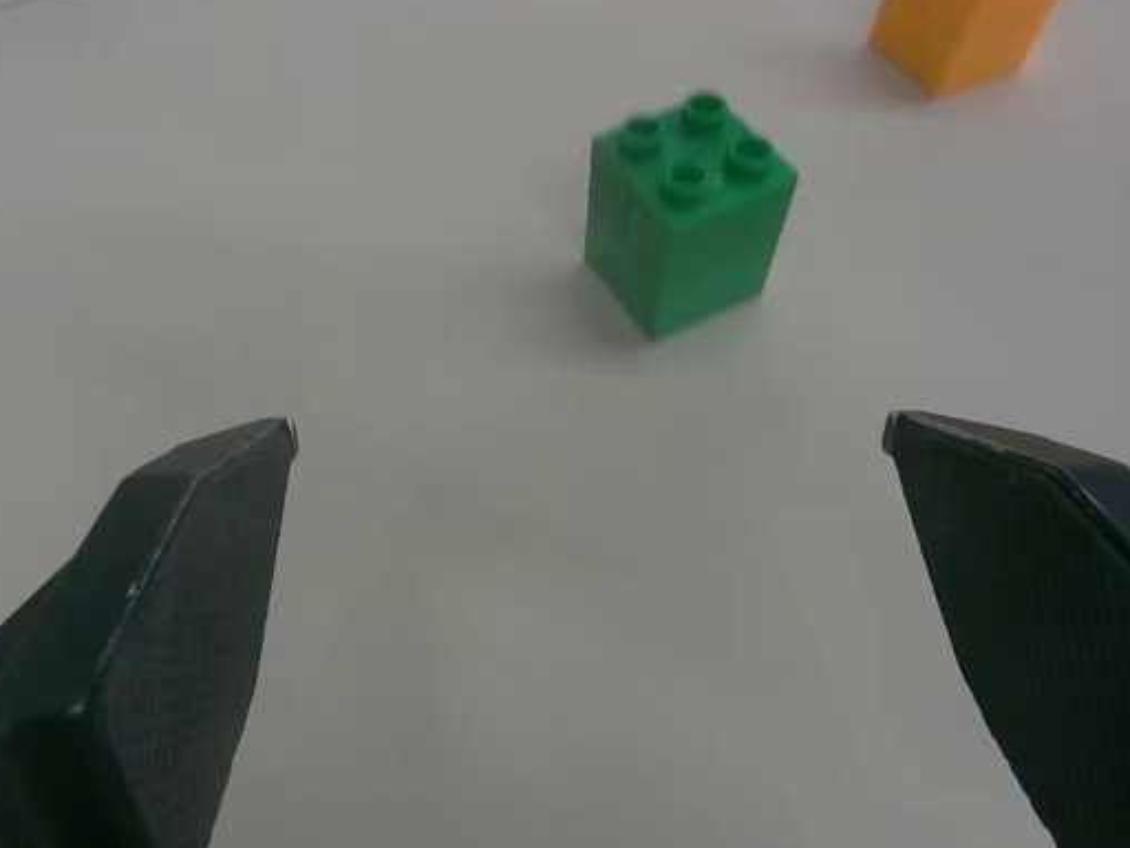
Check whether the width of the green cube near (691, 208) is under 71 millimeters. Yes.
Find the distance between the green cube near (691, 208) and the camera. The green cube near (691, 208) sits about 166 millimeters away.
